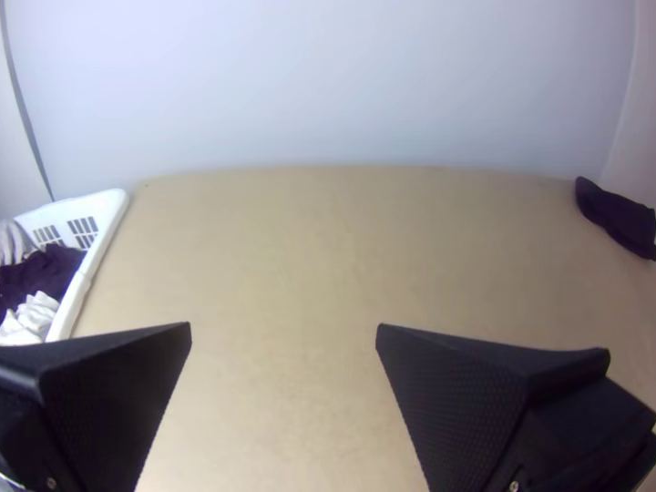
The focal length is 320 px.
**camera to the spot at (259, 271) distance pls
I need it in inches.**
15.1 inches.

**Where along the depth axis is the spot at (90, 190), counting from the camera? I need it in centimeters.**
65.6 centimeters.

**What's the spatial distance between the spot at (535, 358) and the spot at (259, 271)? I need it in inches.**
13.9 inches.

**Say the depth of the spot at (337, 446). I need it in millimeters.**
235 millimeters.

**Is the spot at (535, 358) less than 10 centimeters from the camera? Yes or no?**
Yes.

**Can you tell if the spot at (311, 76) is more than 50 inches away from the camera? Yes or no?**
No.

